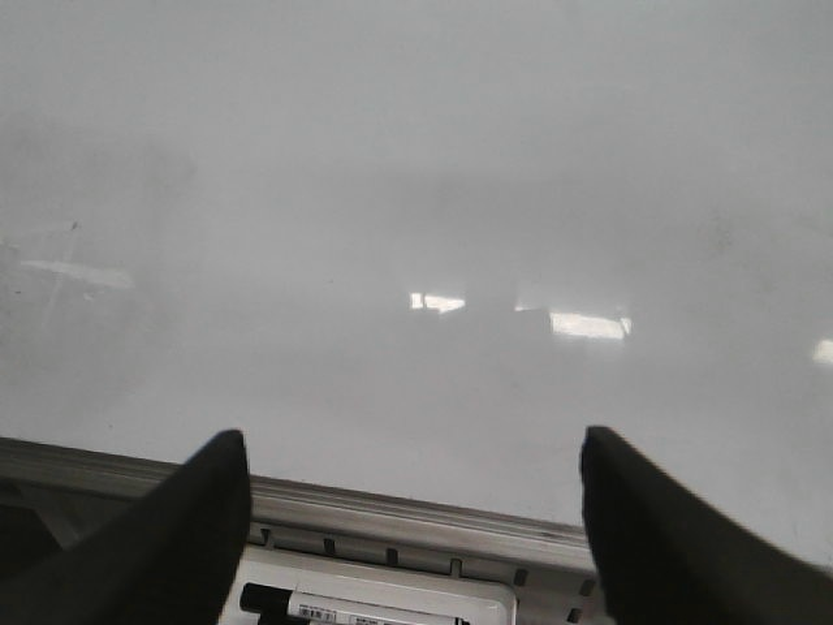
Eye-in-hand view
Q: How far must I push the gripper forward so the fingertips line up with the whiteboard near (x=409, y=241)?
A: 16.9 cm
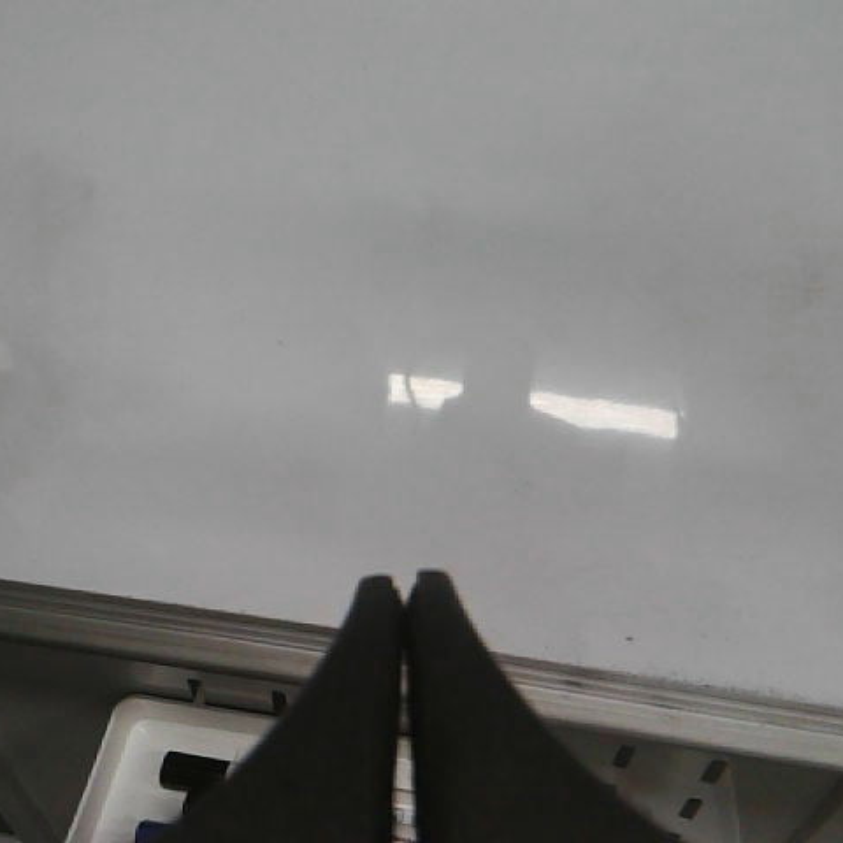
Q: How far must I push the gripper forward so the fingertips line up with the whiteboard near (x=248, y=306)?
A: 17.5 cm
